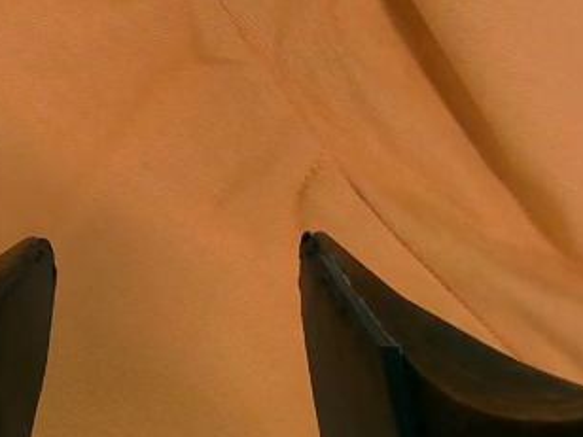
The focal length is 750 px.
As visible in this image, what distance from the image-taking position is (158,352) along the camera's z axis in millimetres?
254

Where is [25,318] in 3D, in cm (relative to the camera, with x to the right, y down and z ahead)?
(-4.4, 1.7, 12.2)

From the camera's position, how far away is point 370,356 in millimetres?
91

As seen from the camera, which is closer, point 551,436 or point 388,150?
point 551,436

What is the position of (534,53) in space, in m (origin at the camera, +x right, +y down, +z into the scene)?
(0.079, -0.054, 0.251)

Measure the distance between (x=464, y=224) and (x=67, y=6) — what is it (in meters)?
0.149

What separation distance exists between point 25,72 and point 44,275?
0.394 ft

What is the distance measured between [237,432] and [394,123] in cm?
11.7

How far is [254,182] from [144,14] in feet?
0.214

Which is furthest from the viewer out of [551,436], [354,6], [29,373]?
[354,6]

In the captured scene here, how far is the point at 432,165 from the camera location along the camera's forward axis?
0.253 m

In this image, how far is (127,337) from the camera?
25.2cm

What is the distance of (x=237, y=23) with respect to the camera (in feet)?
0.778

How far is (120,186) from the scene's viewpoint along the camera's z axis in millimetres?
243

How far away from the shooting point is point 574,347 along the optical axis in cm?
26.9

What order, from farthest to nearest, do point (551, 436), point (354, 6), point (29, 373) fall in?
point (354, 6) > point (29, 373) > point (551, 436)

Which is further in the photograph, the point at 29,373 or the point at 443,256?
the point at 443,256

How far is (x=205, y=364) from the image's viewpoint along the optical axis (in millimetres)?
257

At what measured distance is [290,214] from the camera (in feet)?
0.821

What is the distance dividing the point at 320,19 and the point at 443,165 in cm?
6.3

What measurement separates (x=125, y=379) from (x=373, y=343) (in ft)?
0.587

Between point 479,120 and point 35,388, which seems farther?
point 479,120

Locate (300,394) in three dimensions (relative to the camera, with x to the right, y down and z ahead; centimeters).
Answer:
(0.2, 6.0, 26.3)
